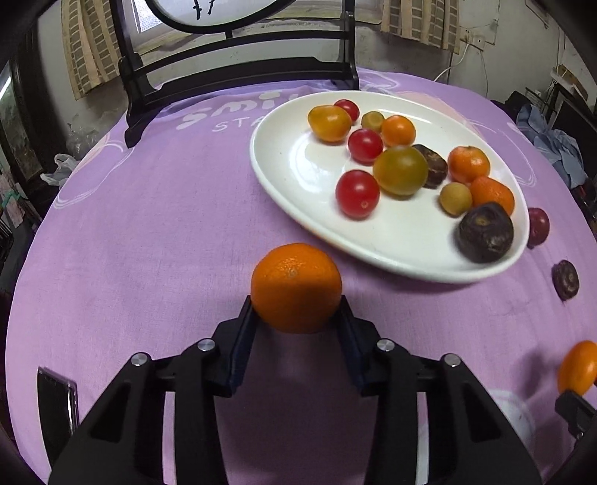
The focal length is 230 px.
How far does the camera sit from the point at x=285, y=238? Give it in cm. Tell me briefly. In this image, the depth of the point at x=285, y=238 is roughly 15.2 cm.
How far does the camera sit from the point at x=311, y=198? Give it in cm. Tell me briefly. In this image, the depth of the point at x=311, y=198 is roughly 16.2 cm.
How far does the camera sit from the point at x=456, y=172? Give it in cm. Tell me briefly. In this image, the depth of the point at x=456, y=172 is roughly 15.9 cm.
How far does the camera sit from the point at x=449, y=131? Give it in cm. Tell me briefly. In this image, the depth of the point at x=449, y=131 is roughly 20.6 cm.
